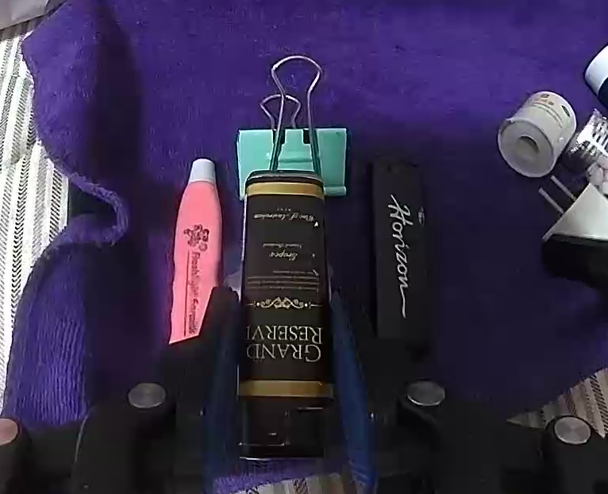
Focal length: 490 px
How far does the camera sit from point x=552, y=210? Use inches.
about 8.0 in
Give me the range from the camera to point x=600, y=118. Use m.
about 0.194 m
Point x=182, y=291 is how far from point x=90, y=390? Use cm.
about 4.8 cm
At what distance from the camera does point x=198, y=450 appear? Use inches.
about 2.9 in
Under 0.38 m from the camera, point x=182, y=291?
yes
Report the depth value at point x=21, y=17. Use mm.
about 201 mm
